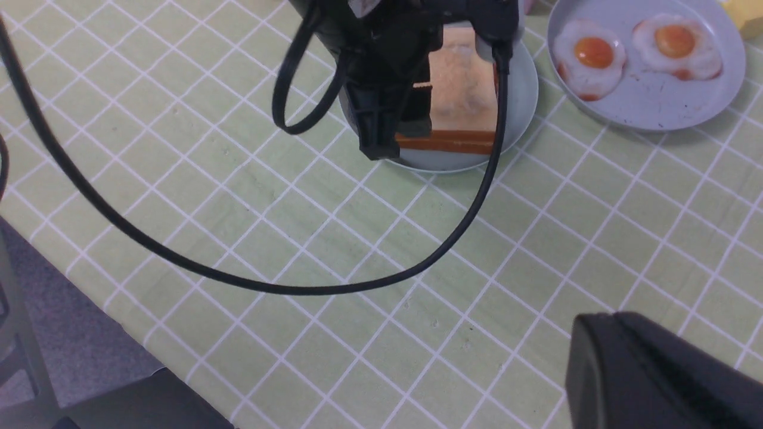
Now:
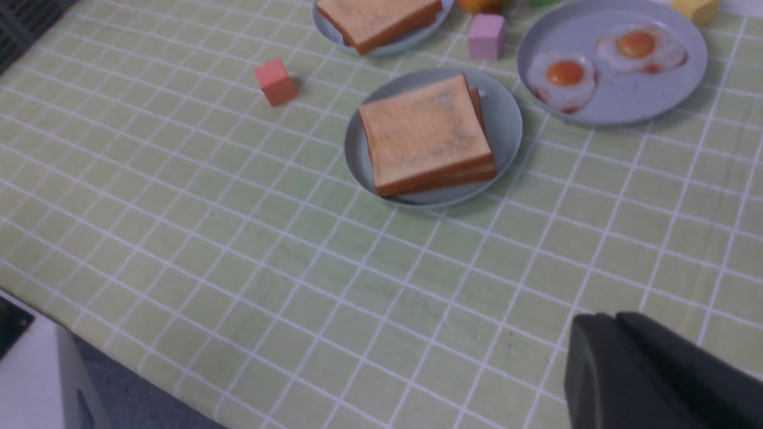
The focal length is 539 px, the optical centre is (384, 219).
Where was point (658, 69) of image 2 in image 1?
[689, 76]
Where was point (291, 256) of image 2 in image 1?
[257, 186]
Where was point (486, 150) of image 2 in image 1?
[494, 126]
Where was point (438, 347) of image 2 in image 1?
[394, 325]
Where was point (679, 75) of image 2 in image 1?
[709, 91]
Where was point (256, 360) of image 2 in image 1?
[198, 293]
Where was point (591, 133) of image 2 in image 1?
[603, 130]
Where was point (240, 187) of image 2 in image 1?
[212, 88]
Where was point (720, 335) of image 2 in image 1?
hidden
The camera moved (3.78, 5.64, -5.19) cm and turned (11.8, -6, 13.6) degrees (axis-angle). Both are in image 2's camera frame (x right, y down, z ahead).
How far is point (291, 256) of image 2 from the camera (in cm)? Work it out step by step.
Match in image 1: (257, 186)
Lens distortion: small
Without the rotation = (257, 186) rotated by (-11.8, 6, -13.6) degrees = (323, 320)
Disparity in y = 320 - 256 = 64 px
Pixels from centre = 320 - 219 = 101 px
Depth = (focal length × move down - pixels from centre × move ahead) / disparity = (539 × 5.64 - 101 × (-5.19)) / 64 = (3039.96 - (-524.19)) / 64 = 3564.15 / 64 = 55.7 cm
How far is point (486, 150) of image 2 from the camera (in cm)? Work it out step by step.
Match in image 1: (494, 126)
Lens distortion: small
Without the rotation = (494, 126) rotated by (-11.8, 6, -13.6) degrees = (539, 206)
Disparity in y = 206 - 150 = 56 px
Pixels from centre = 206 - 219 = -13 px
Depth = (focal length × move down - pixels from centre × move ahead) / disparity = (539 × 5.64 - (-13) × (-5.19)) / 56 = (3039.96 - 67.47) / 56 = 2972.49 / 56 = 53.1 cm
